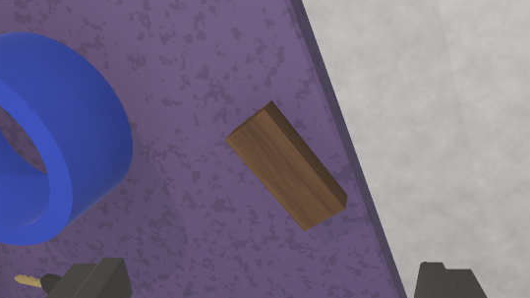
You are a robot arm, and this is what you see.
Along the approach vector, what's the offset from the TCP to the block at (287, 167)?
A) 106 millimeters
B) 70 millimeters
B) 70 millimeters
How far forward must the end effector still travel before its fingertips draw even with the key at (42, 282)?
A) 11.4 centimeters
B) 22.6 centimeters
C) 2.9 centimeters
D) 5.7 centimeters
A) 11.4 centimeters
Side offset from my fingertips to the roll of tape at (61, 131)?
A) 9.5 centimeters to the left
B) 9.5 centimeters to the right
A) 9.5 centimeters to the left
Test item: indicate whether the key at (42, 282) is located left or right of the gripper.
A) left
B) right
A) left
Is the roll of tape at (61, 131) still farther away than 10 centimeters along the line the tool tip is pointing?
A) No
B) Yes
A) No
